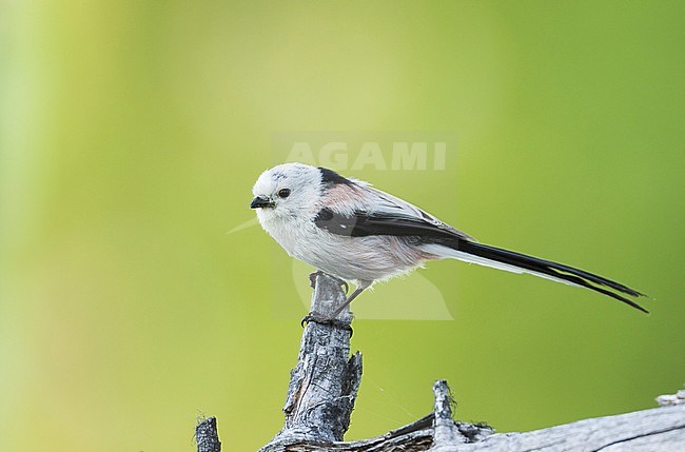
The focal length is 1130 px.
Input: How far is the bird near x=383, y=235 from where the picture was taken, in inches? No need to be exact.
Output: 15 in.
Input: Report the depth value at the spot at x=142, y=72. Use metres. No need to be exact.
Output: 0.44 m.
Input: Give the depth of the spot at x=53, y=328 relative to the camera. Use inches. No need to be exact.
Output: 17 in.
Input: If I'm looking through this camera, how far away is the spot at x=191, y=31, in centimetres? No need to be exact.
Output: 43 cm.
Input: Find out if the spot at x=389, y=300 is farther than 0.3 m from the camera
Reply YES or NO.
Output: YES.
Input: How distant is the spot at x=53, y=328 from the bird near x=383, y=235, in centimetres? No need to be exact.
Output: 14 cm.
